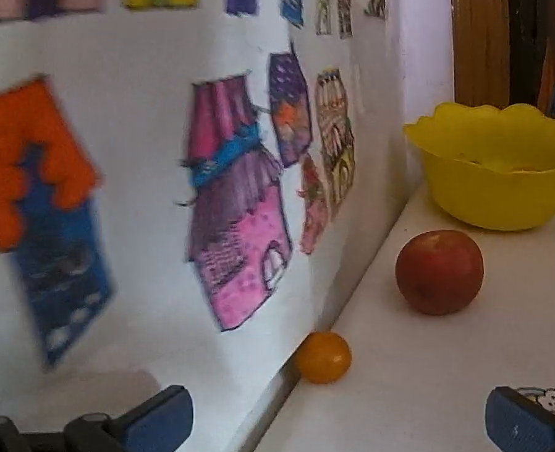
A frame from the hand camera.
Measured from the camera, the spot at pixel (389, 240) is 18.3 in away.
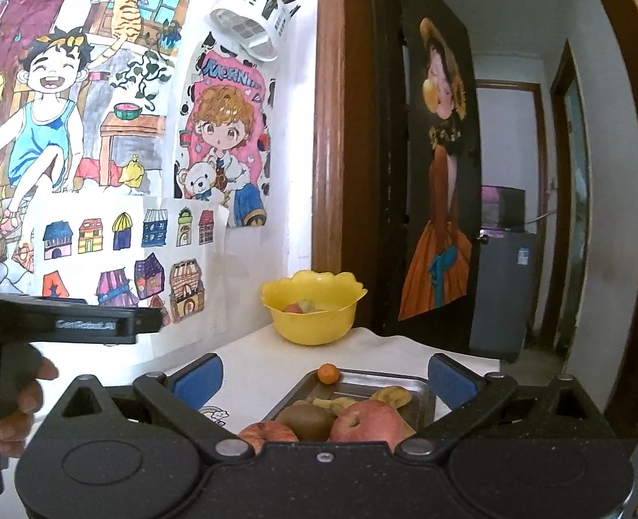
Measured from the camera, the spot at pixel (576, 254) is 68.3 in away.
